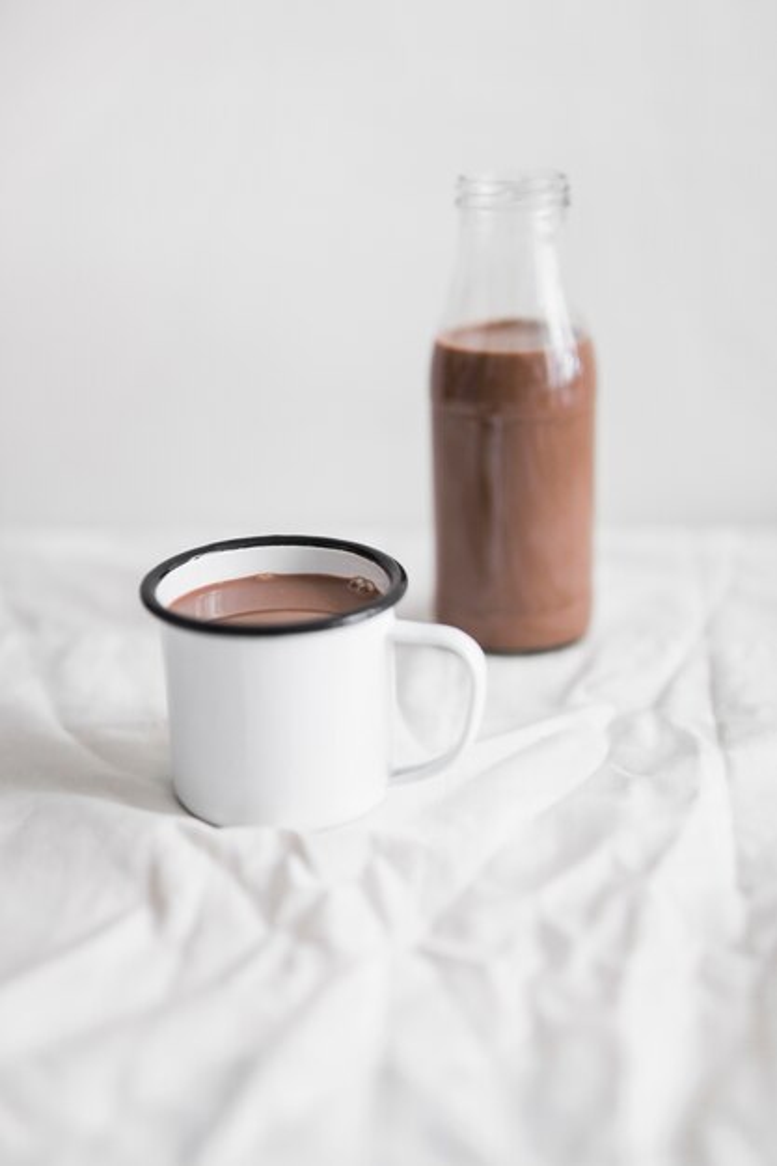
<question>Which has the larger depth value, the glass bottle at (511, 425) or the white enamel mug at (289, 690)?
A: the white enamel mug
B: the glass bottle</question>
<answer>B</answer>
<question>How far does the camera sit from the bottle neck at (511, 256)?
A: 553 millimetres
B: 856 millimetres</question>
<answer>B</answer>
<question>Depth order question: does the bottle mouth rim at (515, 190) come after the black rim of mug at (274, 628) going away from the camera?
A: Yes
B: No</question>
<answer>A</answer>
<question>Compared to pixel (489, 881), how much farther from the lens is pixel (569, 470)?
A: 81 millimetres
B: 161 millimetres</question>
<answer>B</answer>
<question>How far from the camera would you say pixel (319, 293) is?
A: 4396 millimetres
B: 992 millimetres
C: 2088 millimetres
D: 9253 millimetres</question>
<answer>B</answer>
